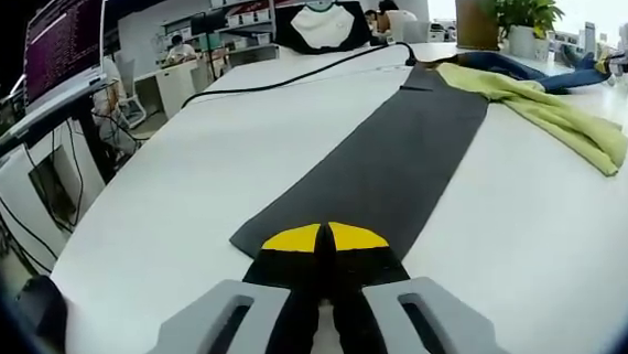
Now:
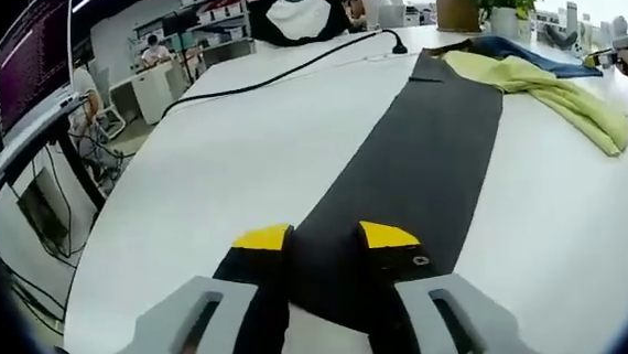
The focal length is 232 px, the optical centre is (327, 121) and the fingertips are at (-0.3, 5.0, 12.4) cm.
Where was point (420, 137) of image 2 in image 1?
[397, 140]
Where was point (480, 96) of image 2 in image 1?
[465, 104]
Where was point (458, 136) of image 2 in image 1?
[434, 141]
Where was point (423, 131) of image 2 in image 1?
[401, 135]
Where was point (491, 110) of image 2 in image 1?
[474, 117]
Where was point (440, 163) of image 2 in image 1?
[410, 163]
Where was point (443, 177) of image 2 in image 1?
[409, 175]
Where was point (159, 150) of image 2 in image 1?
[171, 137]
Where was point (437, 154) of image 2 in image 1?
[410, 156]
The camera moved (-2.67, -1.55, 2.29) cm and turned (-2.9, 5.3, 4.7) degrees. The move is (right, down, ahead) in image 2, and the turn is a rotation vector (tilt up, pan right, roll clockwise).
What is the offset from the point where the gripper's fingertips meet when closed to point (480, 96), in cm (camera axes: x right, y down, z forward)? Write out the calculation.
Match in image 1: (465, 104)
Lens distortion: too large to triangulate
Depth by eye: about 23.3 cm
Right of the camera: about 18.3 cm
Down from the camera: about -3.0 cm
Offset = (right, down, depth) - fingertips = (18.3, -3.0, 23.3) - (-0.3, 5.0, 12.4) = (18.6, -8.0, 10.9) cm
Between the fingers? no
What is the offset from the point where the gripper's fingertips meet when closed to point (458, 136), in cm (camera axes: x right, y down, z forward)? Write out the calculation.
Match in image 1: (434, 141)
Lens distortion: too large to triangulate
Depth by eye: about 17.5 cm
Right of the camera: about 11.2 cm
Down from the camera: about 1.3 cm
Offset = (right, down, depth) - fingertips = (11.2, 1.3, 17.5) - (-0.3, 5.0, 12.4) = (11.5, -3.7, 5.1) cm
Between the fingers? no
